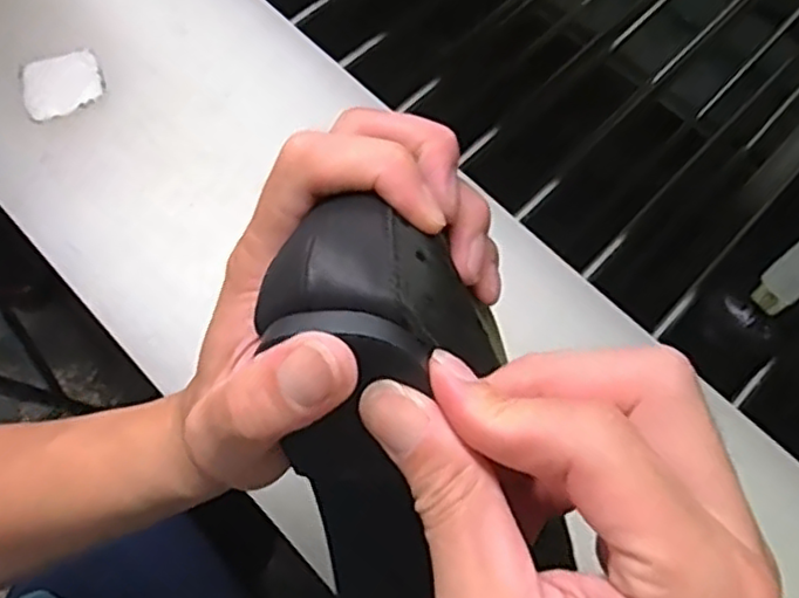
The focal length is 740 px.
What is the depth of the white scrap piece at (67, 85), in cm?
52.9
